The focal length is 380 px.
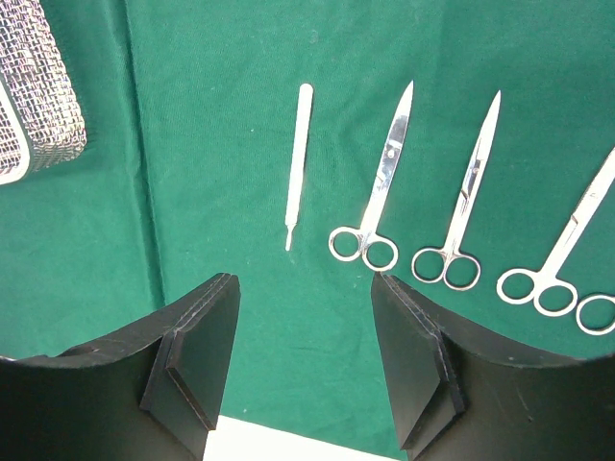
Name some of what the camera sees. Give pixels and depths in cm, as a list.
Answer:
- slim flat steel handle (301, 154): 26.9 cm
- cloth (222, 115): 27.4 cm

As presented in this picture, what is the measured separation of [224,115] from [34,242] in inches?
9.93

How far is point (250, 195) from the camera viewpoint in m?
0.29

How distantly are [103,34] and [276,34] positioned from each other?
0.435 ft

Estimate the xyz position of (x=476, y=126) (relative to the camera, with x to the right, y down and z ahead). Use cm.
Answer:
(10.6, -6.4, 23.4)

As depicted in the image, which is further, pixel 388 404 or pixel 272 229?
pixel 388 404

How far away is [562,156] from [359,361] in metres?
0.22

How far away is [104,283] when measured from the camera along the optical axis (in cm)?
36.8

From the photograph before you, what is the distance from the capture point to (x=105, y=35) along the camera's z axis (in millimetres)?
272

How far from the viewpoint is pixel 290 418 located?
37.5 centimetres

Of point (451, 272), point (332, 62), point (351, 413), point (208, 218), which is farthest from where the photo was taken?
point (351, 413)

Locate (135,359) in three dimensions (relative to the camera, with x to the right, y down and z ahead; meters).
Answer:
(-0.030, 0.023, 0.066)

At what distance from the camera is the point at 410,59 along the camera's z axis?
229 millimetres

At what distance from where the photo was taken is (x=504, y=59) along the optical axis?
0.22 meters

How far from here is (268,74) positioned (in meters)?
0.26

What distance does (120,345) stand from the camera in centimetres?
7.5

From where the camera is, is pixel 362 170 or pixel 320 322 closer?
pixel 362 170

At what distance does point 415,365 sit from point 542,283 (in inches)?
8.60
